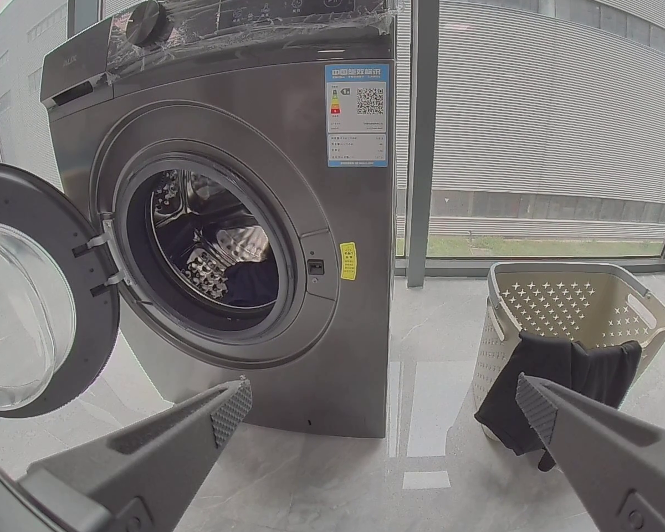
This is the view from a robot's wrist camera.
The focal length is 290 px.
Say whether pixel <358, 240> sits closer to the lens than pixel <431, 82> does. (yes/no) yes
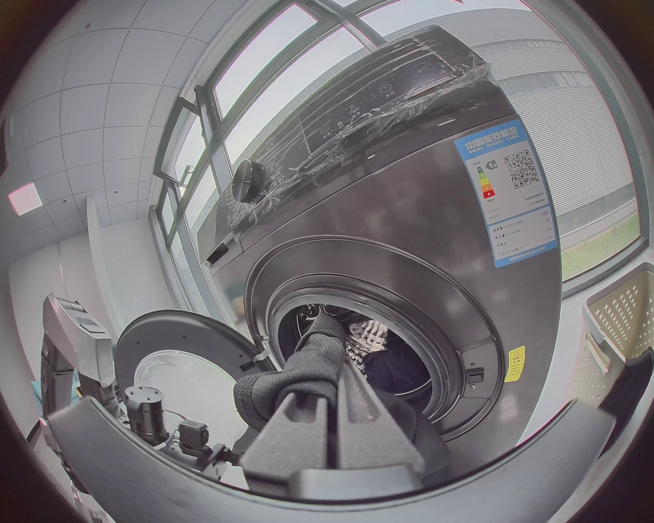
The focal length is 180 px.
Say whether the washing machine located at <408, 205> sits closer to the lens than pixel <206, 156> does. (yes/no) yes
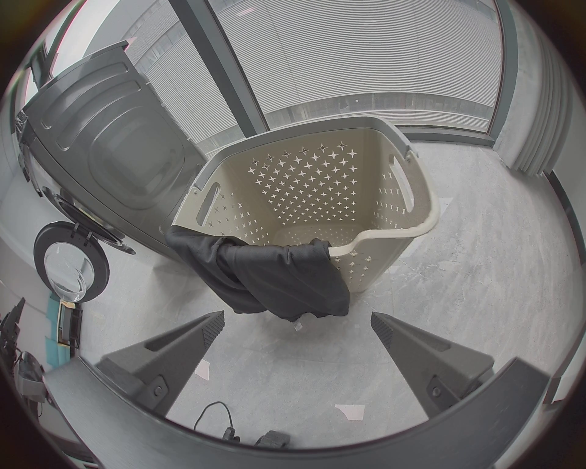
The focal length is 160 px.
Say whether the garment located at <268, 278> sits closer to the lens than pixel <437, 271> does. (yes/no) yes
